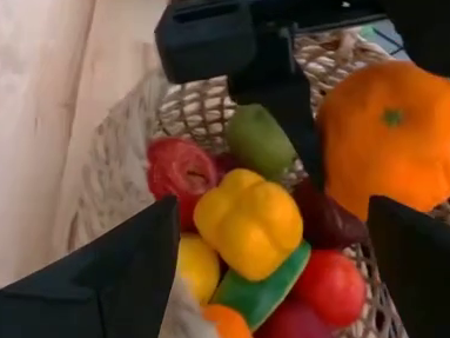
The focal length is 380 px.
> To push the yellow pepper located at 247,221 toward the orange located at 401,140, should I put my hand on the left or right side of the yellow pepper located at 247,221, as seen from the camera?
left
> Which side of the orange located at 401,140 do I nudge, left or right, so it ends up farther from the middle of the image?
left
